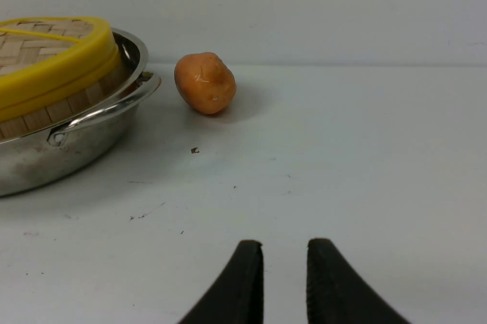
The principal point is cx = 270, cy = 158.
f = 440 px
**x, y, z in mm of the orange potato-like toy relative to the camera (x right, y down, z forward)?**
[-65, -74, 444]

